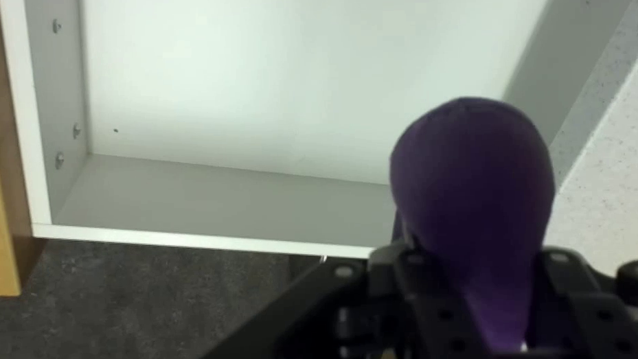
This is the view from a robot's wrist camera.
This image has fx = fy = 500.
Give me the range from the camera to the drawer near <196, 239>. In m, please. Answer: Around 0.398m
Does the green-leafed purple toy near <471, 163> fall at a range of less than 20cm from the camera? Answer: Yes
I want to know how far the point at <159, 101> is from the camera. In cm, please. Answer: Around 43.3cm
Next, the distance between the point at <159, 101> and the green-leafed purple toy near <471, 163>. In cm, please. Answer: Around 35.8cm
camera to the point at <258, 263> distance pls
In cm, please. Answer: Around 159.4cm
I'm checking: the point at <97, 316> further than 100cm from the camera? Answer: Yes
